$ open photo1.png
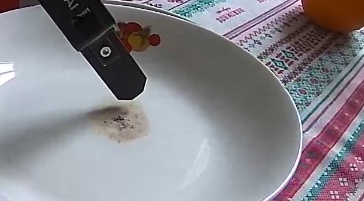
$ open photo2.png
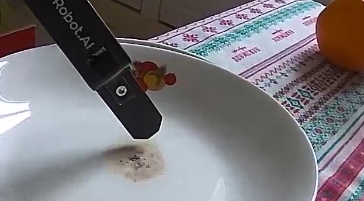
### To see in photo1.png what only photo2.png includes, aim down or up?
up

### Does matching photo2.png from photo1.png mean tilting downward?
no

